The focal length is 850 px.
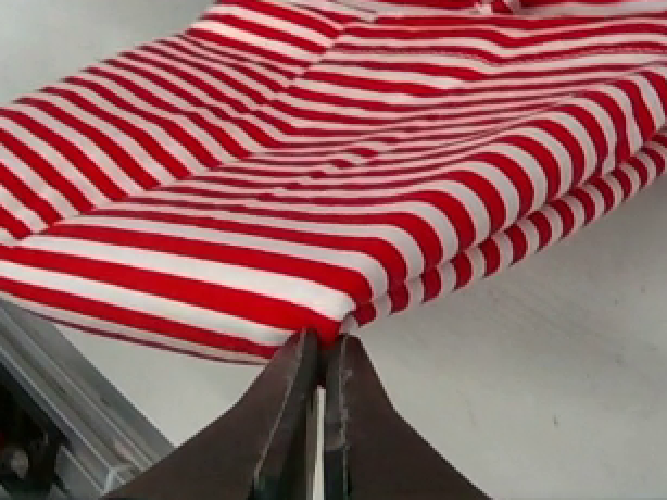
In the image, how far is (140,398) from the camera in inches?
19.43

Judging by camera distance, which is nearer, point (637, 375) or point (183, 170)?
point (183, 170)

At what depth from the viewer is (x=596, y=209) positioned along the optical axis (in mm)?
217

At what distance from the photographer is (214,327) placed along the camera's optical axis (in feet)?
0.555

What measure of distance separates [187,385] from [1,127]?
222mm

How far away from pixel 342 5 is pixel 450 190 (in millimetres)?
174

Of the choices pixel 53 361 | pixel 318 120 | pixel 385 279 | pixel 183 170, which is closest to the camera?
pixel 385 279

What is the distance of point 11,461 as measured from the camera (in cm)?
59.0

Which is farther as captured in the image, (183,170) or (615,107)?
(183,170)

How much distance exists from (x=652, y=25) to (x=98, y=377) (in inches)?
15.44

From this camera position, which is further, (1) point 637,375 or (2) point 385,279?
(1) point 637,375

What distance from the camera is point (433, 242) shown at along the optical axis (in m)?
0.173

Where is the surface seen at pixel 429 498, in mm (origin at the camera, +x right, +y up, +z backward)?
(9, -23, -77)

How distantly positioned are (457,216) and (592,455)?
15.4cm

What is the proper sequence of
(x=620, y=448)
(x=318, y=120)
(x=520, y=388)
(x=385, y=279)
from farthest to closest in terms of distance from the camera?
(x=520, y=388) > (x=620, y=448) > (x=318, y=120) > (x=385, y=279)

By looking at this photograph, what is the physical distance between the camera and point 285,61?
0.309 meters

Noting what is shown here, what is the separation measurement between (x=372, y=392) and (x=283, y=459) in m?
0.024

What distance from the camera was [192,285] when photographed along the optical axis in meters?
0.177

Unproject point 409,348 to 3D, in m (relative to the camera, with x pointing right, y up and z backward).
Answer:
(0.032, -0.041, -0.353)

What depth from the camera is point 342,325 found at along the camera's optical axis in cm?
15.2

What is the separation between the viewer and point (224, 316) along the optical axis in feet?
0.549

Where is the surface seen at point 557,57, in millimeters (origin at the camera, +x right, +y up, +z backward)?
(71, 61, -267)

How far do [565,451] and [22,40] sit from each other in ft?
1.571
